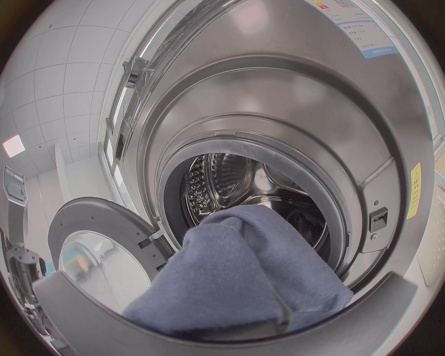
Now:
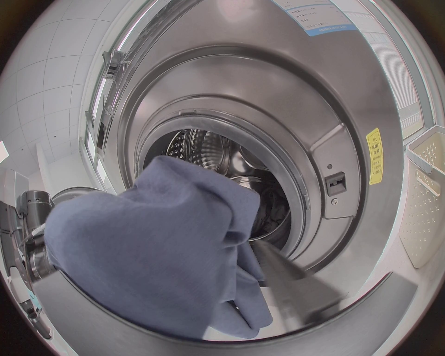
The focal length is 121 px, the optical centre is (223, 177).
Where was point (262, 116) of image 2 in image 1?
[315, 146]
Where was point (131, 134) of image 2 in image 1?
[153, 150]
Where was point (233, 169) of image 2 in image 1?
[255, 187]
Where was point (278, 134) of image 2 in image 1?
[331, 168]
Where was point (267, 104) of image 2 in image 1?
[322, 132]
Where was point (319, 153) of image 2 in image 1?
[369, 189]
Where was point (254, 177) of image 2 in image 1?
[276, 196]
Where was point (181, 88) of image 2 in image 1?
[215, 104]
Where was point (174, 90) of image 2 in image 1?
[206, 105]
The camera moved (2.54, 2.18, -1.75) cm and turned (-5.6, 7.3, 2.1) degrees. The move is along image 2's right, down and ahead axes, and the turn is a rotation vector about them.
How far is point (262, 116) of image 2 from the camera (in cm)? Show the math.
In image 1: (315, 146)
Lens distortion: too large to triangulate
Depth: about 10.5 cm
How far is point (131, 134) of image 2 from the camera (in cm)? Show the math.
In image 1: (153, 150)
Lens distortion: too large to triangulate
Depth: about 18.9 cm
